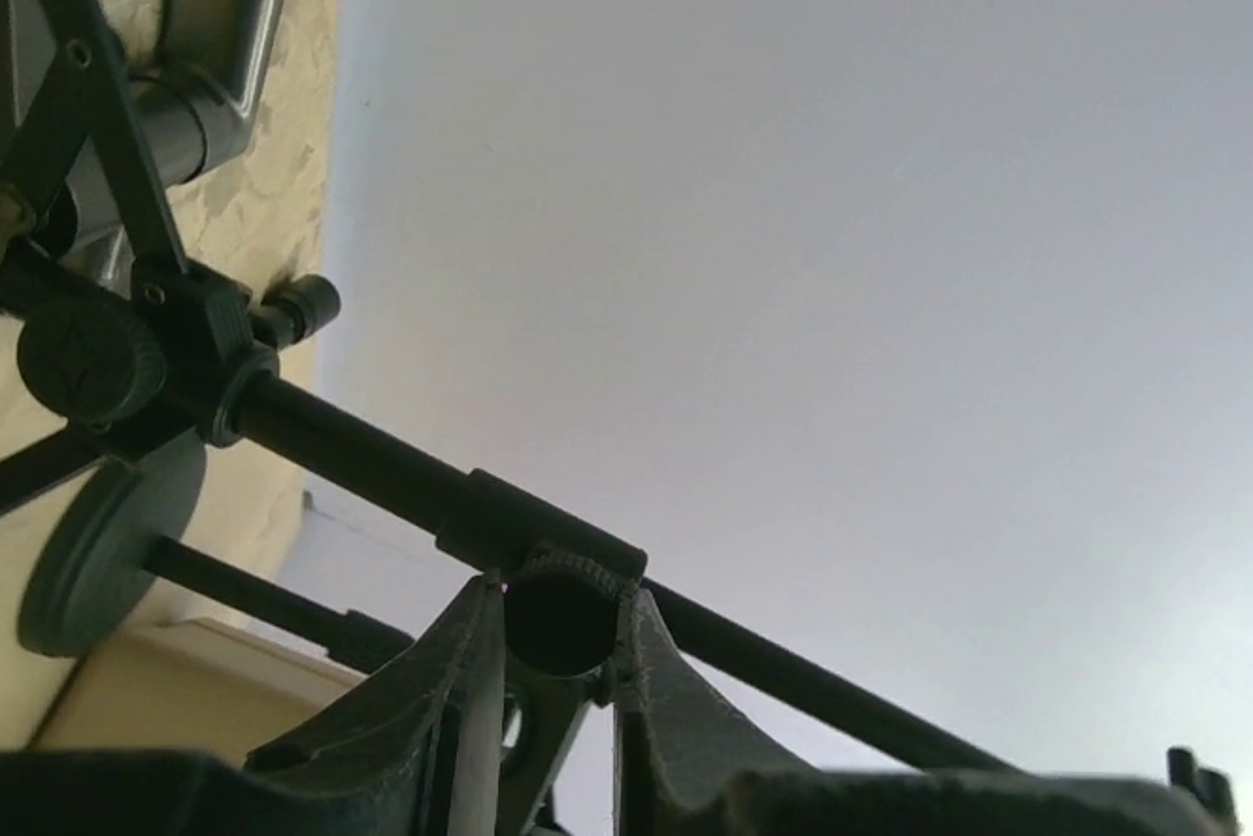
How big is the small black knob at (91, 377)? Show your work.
Actual span ≈ 2.2 cm
Edges: (91, 299), (91, 423)
Span in pixels = 423 - 299 = 124 px
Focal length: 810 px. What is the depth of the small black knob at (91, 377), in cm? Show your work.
Distance from the camera = focal length * actual span / span in pixels = 810 * 2.2 / 124 = 14.4 cm
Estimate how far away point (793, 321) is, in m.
0.429
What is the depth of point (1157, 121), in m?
0.285
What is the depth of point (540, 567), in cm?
14.8
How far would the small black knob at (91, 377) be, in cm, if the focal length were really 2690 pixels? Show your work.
Distance from the camera = focal length * actual span / span in pixels = 2690 * 2.2 / 124 = 47.7 cm
